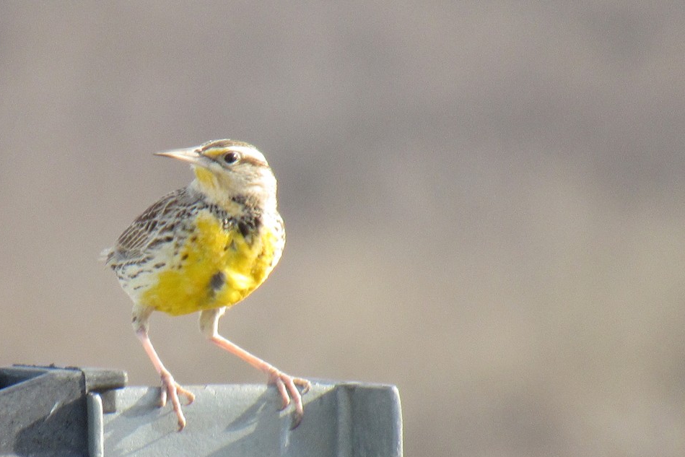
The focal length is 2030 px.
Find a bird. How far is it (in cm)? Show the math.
Position in the image: (205, 256)
Opposite edges: (182, 428), (216, 139)
Size in the image = √((216 - 182)² + (428 - 139)²) = 291 px
True size ≈ 16.5 cm
Distance from the camera = focal length · true size / size in the image = 2030 · 16.5 / 291 = 115.1 cm
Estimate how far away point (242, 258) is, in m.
1.129
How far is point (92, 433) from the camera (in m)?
0.818
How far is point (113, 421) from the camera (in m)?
0.847
